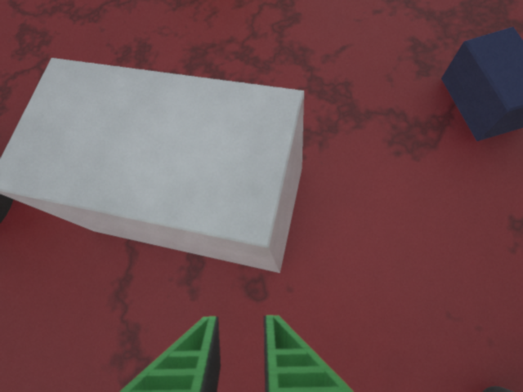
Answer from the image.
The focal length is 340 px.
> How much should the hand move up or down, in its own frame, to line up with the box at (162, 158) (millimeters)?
47 up
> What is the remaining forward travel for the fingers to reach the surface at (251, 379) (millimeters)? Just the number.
76
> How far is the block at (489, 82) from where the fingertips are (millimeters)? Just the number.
202
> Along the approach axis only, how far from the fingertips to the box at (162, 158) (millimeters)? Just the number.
58
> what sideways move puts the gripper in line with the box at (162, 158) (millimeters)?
36 left
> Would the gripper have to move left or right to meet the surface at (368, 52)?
right
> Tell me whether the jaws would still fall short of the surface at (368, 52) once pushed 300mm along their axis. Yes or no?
No.
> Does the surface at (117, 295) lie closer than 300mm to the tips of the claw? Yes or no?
Yes.
